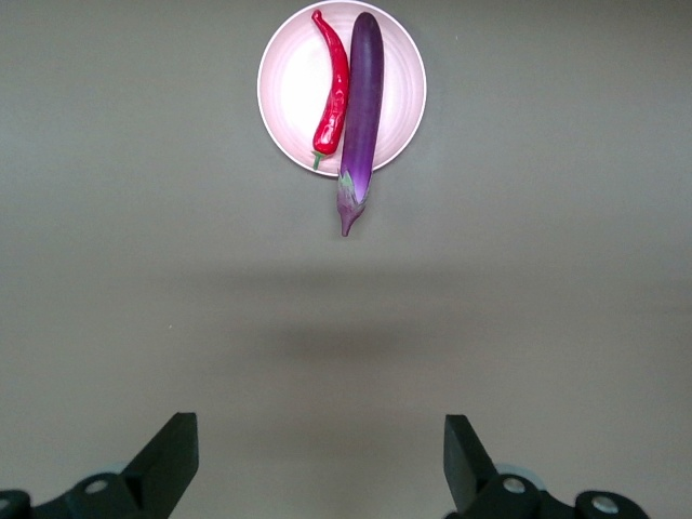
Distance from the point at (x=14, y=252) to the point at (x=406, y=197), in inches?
20.1 inches
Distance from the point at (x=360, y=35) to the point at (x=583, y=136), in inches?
11.8 inches
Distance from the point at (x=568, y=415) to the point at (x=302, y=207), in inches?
17.9 inches
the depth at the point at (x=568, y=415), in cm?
56.6 centimetres
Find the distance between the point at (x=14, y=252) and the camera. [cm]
53.9 centimetres
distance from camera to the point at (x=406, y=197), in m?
0.528 metres
